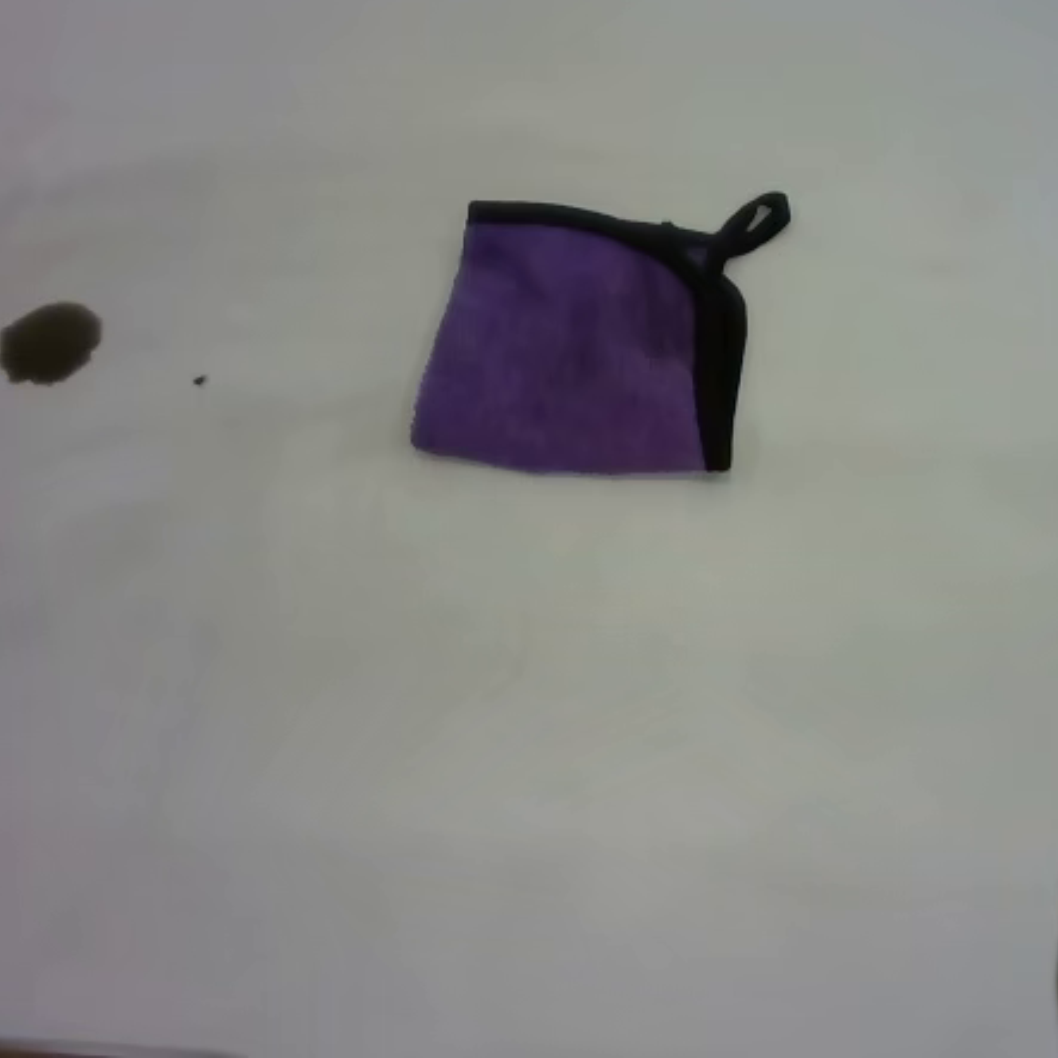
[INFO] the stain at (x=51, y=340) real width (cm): 4.1
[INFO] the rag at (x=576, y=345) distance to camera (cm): 55.5
